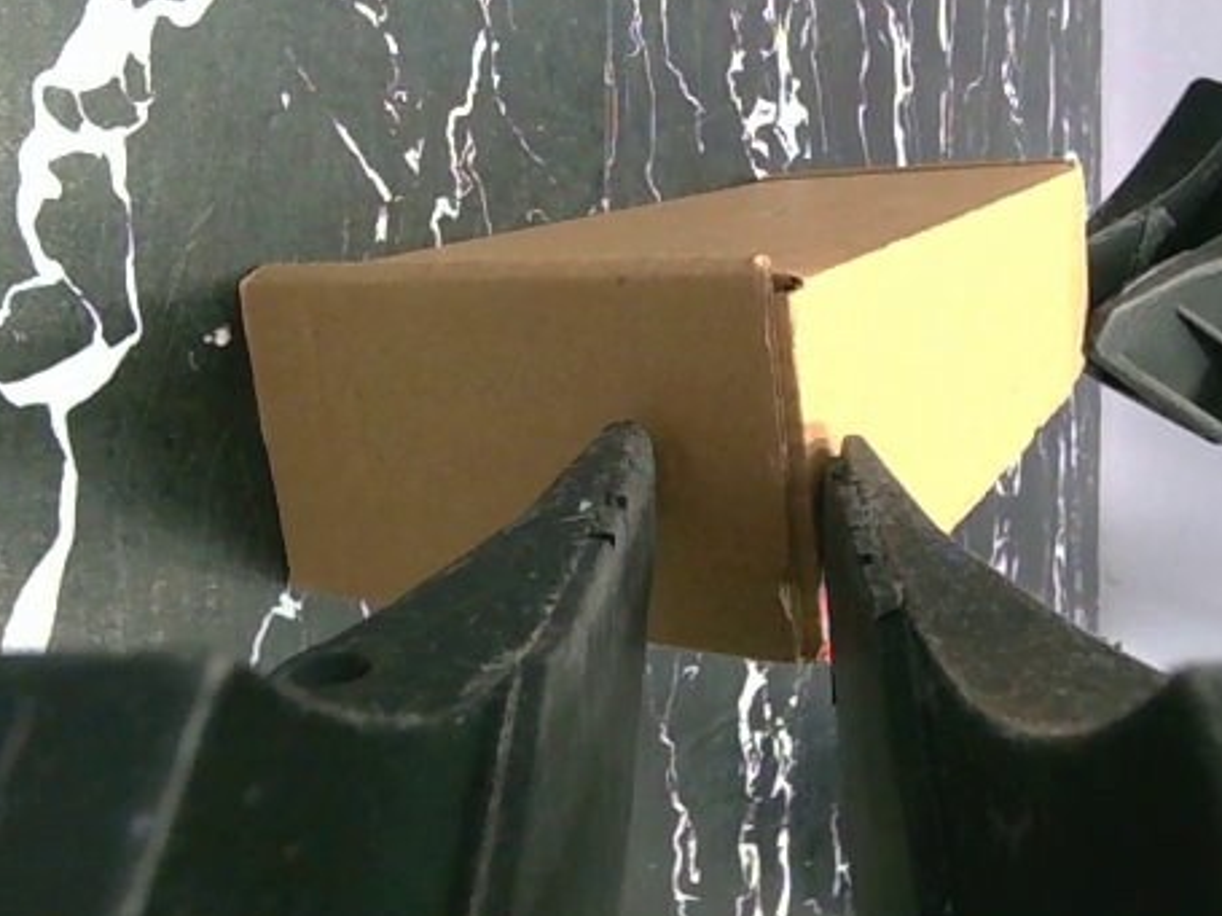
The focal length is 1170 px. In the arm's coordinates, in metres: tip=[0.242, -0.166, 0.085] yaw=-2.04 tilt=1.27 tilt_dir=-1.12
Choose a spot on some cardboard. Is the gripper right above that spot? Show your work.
Cardboard: pixel (774, 315)
Spot straight below the gripper: (289, 426)
Offset right in the image ≈ -0.008 m (measured in the arm's xy plane; from this camera angle, the point appears right of the landing spot)
Offset up in the image ≈ 0.018 m
Image right, in the arm's axes = (cos(yaw), sin(yaw)) = (cos(-2.04), sin(-2.04)) = (-0.452, -0.892)
Image up, in the arm's axes = (-sin(yaw), cos(yaw)) = (0.892, -0.452)
Move = offset right × image right + offset up × image up = -0.008 × (-0.452, -0.892) + 0.018 × (0.892, -0.452) = (0.020, -0.001) m
New position = tip + move = (0.242, -0.166) + (0.020, -0.001) = (0.262, -0.167) m
Length of the move = √(0.020² + (-0.001)²) = 0.02002 m
Lined up (within 0.02 m)? 0.02002 ≥ 0.02, so no
